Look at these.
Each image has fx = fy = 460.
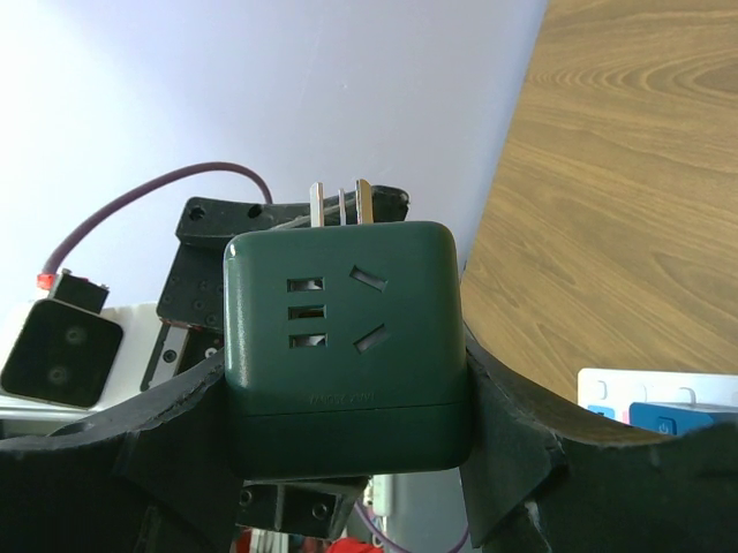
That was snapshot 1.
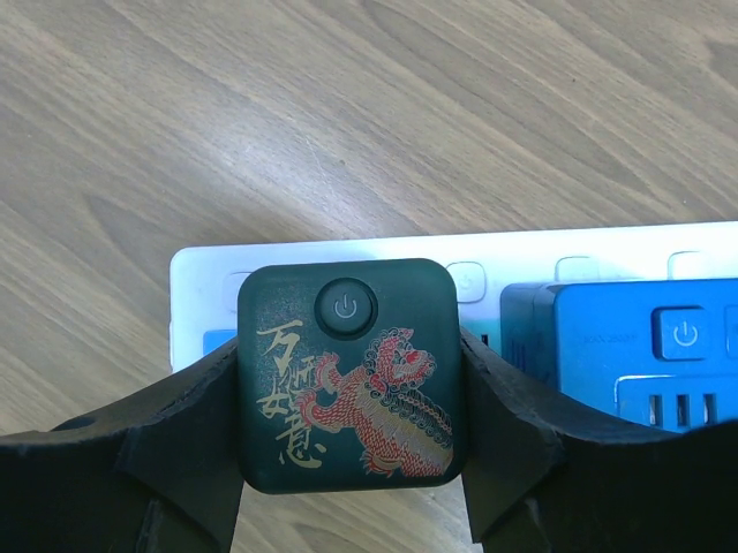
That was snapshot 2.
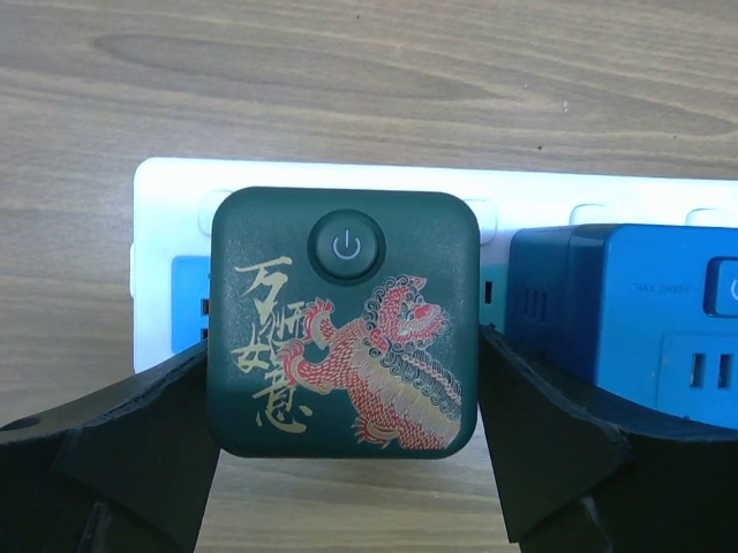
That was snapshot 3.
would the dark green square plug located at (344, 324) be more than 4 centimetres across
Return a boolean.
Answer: true
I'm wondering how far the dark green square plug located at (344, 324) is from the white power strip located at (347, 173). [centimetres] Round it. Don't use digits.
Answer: nine centimetres
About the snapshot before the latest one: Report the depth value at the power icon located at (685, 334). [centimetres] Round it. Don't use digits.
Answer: twelve centimetres
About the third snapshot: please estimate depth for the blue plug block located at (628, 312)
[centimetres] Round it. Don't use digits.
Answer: ten centimetres
